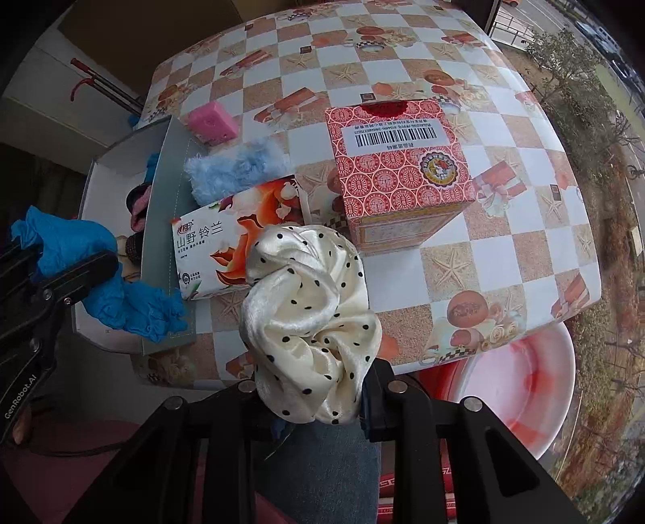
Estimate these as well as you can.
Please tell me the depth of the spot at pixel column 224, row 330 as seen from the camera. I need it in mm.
288 millimetres

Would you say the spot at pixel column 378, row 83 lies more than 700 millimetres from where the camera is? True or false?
false

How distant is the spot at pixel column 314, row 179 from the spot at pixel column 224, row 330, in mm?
217 millimetres

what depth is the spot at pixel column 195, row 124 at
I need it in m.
0.25 metres

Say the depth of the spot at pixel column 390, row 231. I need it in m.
0.17 metres

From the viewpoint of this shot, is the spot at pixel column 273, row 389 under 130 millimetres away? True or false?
true

